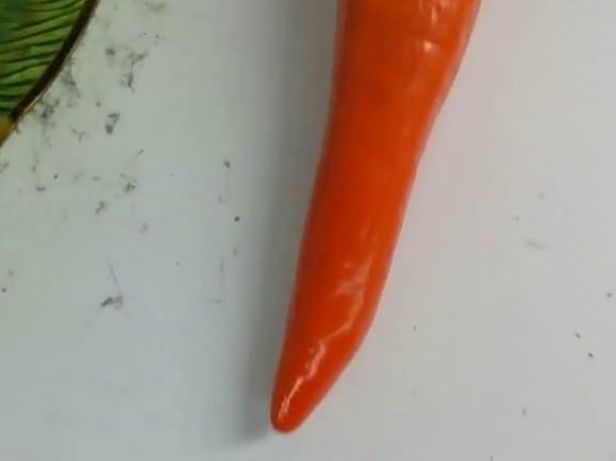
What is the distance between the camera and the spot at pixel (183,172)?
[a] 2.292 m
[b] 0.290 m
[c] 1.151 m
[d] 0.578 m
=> [b] 0.290 m
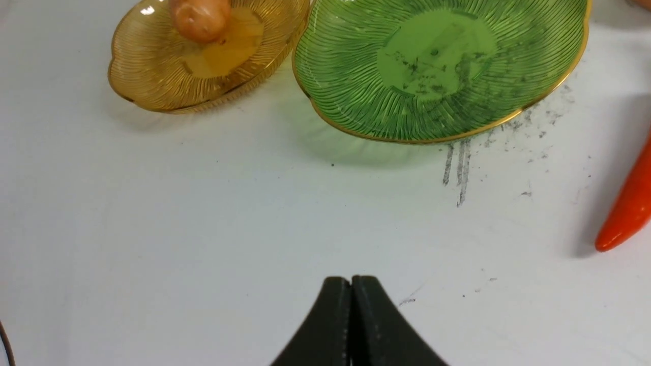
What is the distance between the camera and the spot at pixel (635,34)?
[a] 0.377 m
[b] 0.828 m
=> [a] 0.377 m
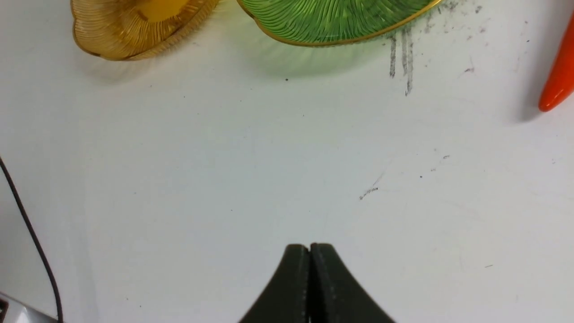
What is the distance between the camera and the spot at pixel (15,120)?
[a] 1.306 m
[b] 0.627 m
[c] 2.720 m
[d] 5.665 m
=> [b] 0.627 m
